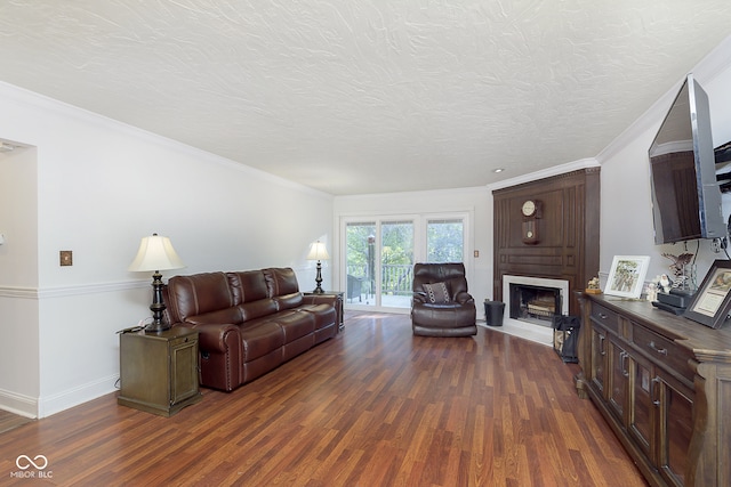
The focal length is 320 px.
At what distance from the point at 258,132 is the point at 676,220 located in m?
3.19

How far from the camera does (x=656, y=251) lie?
8.32 feet

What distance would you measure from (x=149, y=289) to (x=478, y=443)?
3.18 metres

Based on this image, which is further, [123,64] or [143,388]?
[143,388]

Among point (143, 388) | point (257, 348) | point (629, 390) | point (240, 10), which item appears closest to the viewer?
point (240, 10)

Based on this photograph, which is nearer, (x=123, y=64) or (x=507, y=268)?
(x=123, y=64)

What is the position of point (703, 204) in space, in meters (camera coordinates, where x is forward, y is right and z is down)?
(1.52, 1.60, -0.18)

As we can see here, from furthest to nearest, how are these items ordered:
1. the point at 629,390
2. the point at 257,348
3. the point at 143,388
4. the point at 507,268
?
the point at 507,268, the point at 257,348, the point at 143,388, the point at 629,390

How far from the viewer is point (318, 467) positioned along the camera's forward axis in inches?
72.7

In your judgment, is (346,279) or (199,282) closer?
(199,282)

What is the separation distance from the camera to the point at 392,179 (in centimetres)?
501

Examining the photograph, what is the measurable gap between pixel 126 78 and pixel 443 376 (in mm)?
3484

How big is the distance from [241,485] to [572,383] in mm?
2864

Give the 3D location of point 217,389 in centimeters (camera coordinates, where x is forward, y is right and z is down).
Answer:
(285, -131, 130)

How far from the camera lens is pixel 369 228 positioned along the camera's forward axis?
21.3ft

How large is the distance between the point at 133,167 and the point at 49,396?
1.97 metres

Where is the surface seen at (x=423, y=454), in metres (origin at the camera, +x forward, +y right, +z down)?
(1.96, 0.35, 1.29)

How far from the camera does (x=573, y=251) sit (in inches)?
162

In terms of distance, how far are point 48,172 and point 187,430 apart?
2190 mm

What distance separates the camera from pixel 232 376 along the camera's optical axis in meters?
2.79

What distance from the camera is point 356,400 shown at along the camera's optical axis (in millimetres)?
2652

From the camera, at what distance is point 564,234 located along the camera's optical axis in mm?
4246

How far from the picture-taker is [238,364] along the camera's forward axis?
9.29 ft
